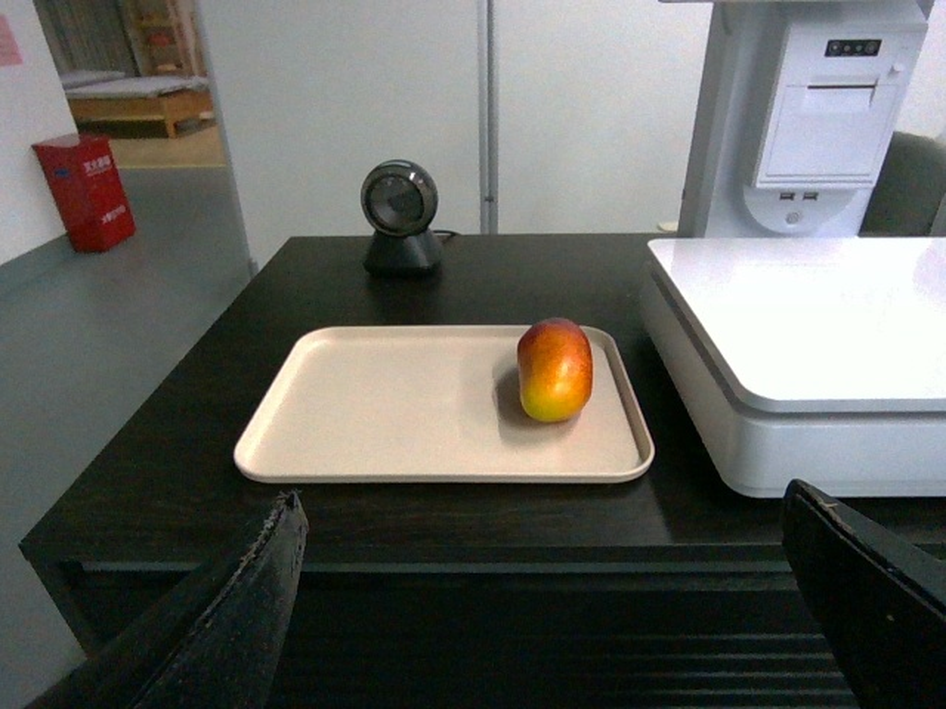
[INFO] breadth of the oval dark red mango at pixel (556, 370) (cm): 5.7
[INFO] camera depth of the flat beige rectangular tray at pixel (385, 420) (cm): 47.5
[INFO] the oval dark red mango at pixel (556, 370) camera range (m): 0.446
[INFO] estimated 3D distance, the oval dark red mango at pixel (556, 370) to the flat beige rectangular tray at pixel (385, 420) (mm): 143
